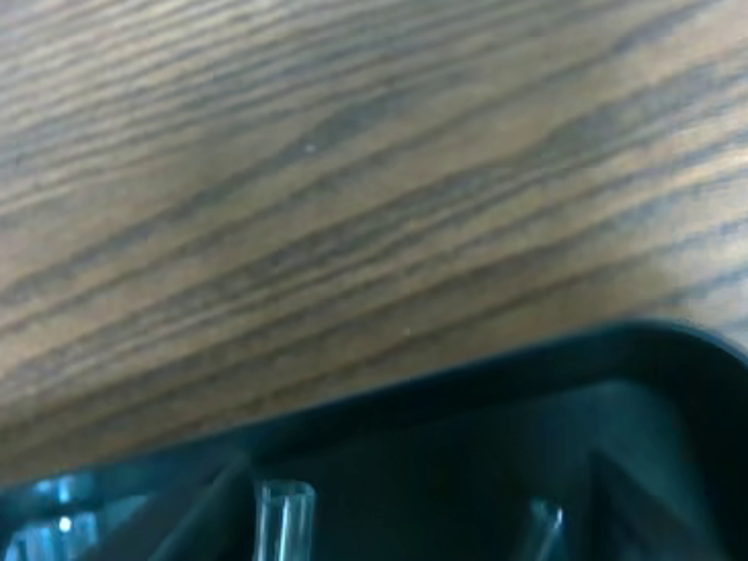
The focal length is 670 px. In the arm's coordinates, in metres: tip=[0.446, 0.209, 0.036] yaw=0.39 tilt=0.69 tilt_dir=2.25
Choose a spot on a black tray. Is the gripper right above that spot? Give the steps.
Black tray: pixel (431, 455)
Going straight down, the gripper lands at: (459, 458)
Gap right in the image ~ -0.006 m
Gap up in the image ~ 0.000 m
Image right, in the arm's axes = (cos(yaw), sin(yaw)) = (cos(0.39), sin(0.39)) = (0.925, 0.380)
Image up, in the arm's axes = (-sin(yaw), cos(yaw)) = (-0.380, 0.925)
Move = gap right * image right + gap up * image up = -0.006 * (0.925, 0.380) + 0.000 * (-0.380, 0.925) = (-0.006, -0.002) m
New position = tip + move = (0.446, 0.209) + (-0.006, -0.002) = (0.440, 0.207) m
Length of the move = sqrt((-0.006)**2 + (-0.002)**2) = 0.006 m
Lined up (within 0.02 m)? 0.006 < 0.02, so yes
